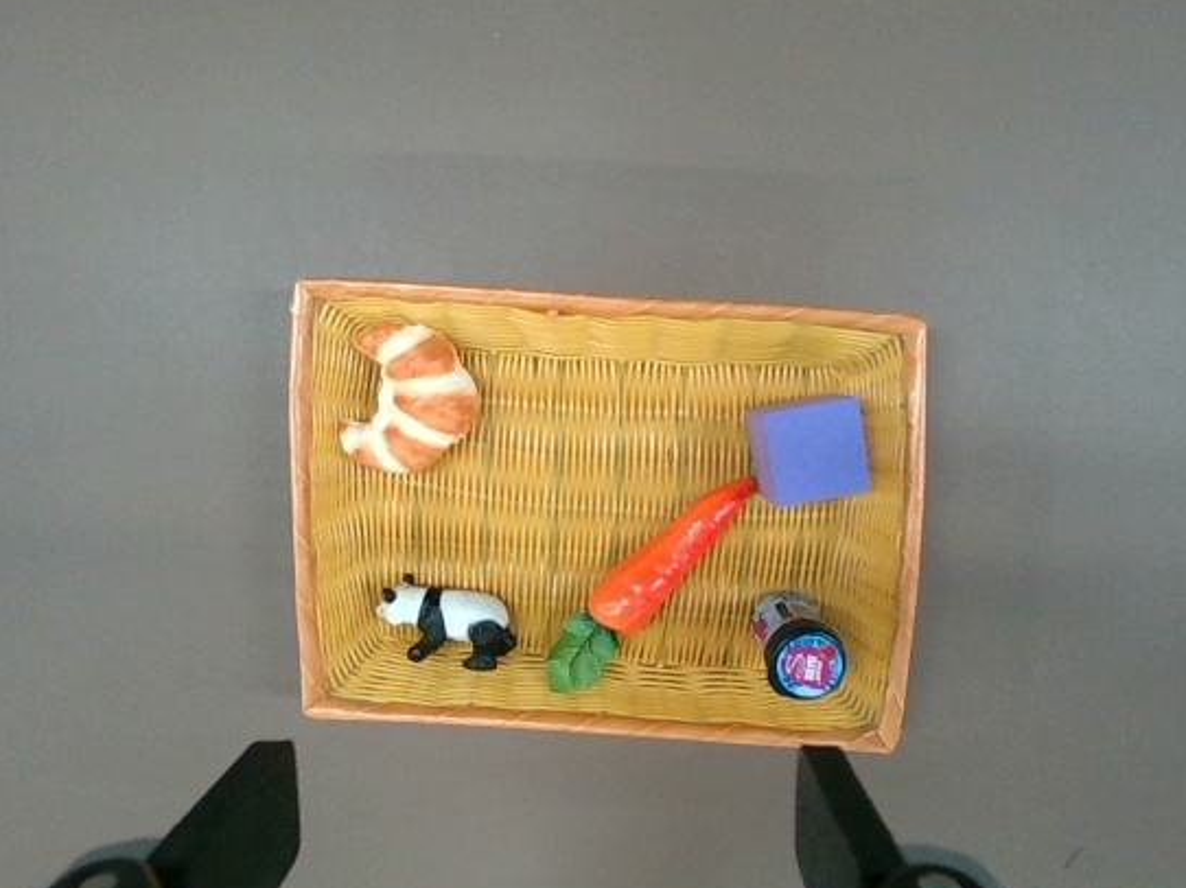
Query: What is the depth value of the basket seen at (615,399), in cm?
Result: 58.8
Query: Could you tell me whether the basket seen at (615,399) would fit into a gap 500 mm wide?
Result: yes
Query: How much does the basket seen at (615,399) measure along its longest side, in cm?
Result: 39.7
